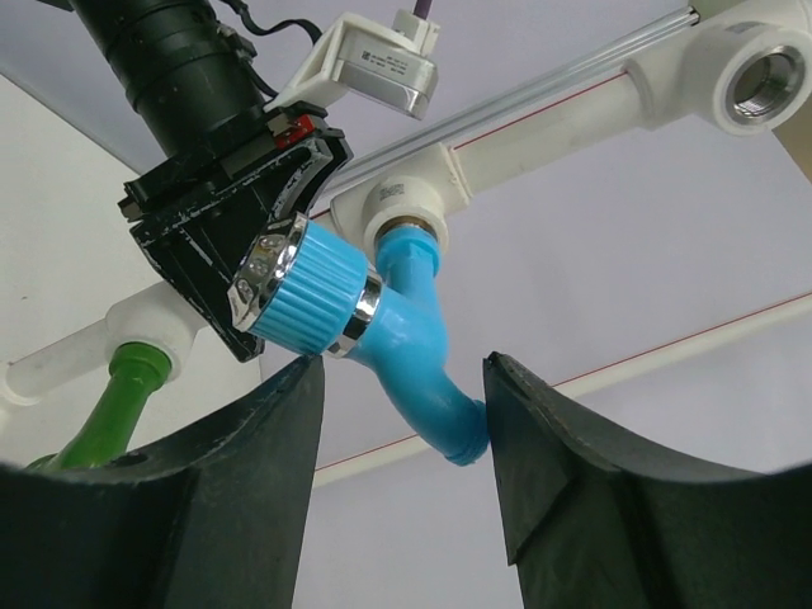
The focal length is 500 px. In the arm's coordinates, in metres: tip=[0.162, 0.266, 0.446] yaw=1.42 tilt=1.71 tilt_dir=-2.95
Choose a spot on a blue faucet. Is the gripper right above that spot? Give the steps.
Blue faucet: pixel (412, 349)
Spot straight below the gripper: (402, 369)
Error right in the image ≈ -0.005 m, after correcting for the viewing angle (in raw pixels, the point is right of the landing spot)
Error up in the image ≈ 0.000 m
Image right, in the arm's axes = (cos(yaw), sin(yaw)) = (cos(1.42), sin(1.42)) = (0.150, 0.989)
Image up, in the arm's axes = (-sin(yaw), cos(yaw)) = (-0.989, 0.150)
Move = error right × image right + error up × image up = -0.005 × (0.150, 0.989) + 0.000 × (-0.989, 0.150) = (-0.001, -0.005) m
New position = tip + move = (0.162, 0.266) + (-0.001, -0.005) = (0.161, 0.261) m
Length of the move = √((-0.001)² + (-0.005)²) = 0.005 m
Lined up (within 0.02 m)? 0.005 < 0.02, so yes
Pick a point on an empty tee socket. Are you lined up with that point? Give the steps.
Empty tee socket: pixel (759, 79)
Spot straight below the gripper: (402, 369)
Error right in the image ≈ -0.011 m, after correcting for the viewing angle (in raw pixels, the point is right of the landing spot)
Error up in the image ≈ 0.087 m
Image right, in the arm's axes = (cos(yaw), sin(yaw)) = (cos(1.42), sin(1.42)) = (0.150, 0.989)
Image up, in the arm's axes = (-sin(yaw), cos(yaw)) = (-0.989, 0.150)
Move = error right × image right + error up × image up = -0.011 × (0.150, 0.989) + 0.087 × (-0.989, 0.150) = (-0.088, 0.002) m
New position = tip + move = (0.162, 0.266) + (-0.088, 0.002) = (0.074, 0.268) m
Length of the move = √((-0.088)² + 0.002²) = 0.088 m
Lined up (within 0.02 m)? 0.088 ≥ 0.02, so no
